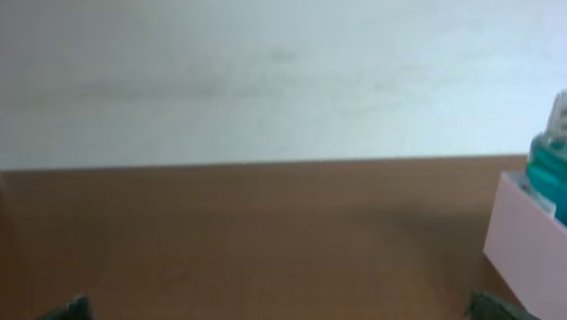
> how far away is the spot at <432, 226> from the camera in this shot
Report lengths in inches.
17.5 inches
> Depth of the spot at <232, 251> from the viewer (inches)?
16.7 inches
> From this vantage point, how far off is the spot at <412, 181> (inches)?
21.6 inches
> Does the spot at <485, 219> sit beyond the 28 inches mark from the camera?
No
